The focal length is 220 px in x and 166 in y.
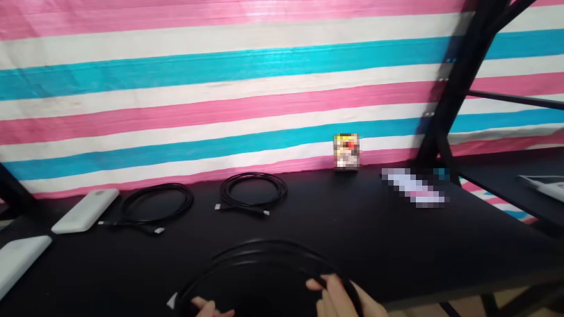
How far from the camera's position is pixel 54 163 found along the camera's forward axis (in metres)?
0.491

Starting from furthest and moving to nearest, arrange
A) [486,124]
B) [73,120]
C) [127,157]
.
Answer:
1. [486,124]
2. [127,157]
3. [73,120]

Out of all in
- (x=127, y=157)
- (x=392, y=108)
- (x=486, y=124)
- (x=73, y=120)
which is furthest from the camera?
(x=486, y=124)

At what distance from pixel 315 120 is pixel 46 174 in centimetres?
71.4

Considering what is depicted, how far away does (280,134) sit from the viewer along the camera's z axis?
1.959ft

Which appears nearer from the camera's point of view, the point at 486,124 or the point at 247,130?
the point at 247,130

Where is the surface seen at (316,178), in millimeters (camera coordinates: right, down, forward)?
(98, 74, 647)

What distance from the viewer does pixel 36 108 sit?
407 mm

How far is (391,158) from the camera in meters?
0.683

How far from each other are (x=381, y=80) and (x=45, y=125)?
2.589 feet

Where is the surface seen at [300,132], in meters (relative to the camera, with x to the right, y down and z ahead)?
(0.053, -0.098, 0.608)

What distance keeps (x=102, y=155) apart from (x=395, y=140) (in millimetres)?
790

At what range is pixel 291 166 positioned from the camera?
2.150 feet

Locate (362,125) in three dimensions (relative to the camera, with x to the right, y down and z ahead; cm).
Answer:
(23.0, -12.7, 62.8)

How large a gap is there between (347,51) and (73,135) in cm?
66.6

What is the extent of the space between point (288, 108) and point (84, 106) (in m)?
0.455

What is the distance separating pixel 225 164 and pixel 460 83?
665 mm

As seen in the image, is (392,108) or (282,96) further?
(392,108)

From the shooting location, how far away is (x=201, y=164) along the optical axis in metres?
0.600

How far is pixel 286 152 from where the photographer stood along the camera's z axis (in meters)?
0.633

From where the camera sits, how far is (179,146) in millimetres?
542

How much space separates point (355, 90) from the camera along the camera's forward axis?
544 millimetres

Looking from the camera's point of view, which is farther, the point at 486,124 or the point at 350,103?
the point at 486,124
